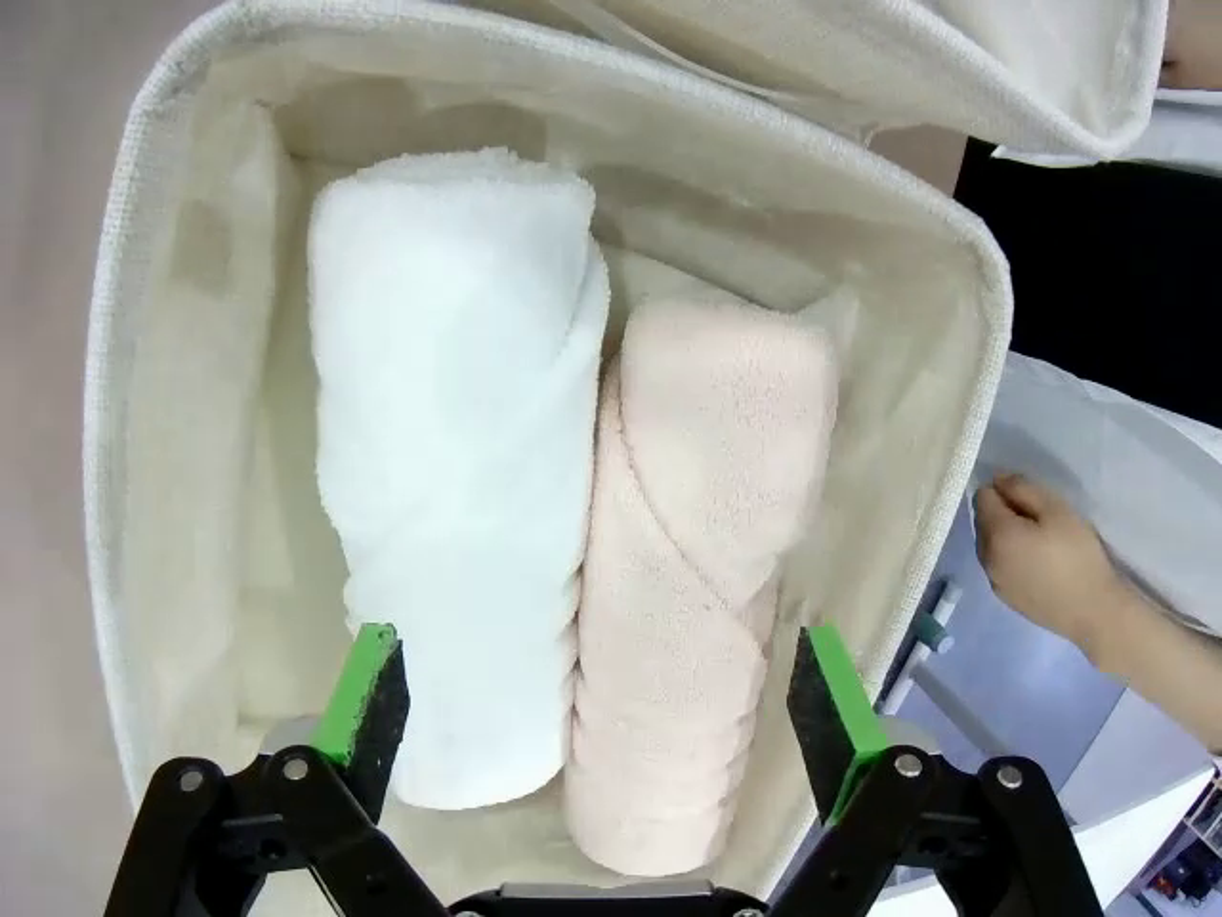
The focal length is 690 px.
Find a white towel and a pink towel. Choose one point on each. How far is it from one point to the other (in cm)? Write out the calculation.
White towel: at (461, 295), depth ≈ 15.9 cm
Pink towel: at (718, 390), depth ≈ 19.5 cm
Gap across the image ≈ 6.9 cm
Depth gap = 19.5 − 15.9 = 3.6 cm
Total distance = √(gap across the image² + depth gap²) = √(6.9² + 3.6²) = 7.8 cm
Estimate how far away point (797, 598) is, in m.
0.25
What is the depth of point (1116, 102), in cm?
13.7
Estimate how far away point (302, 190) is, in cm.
20.2
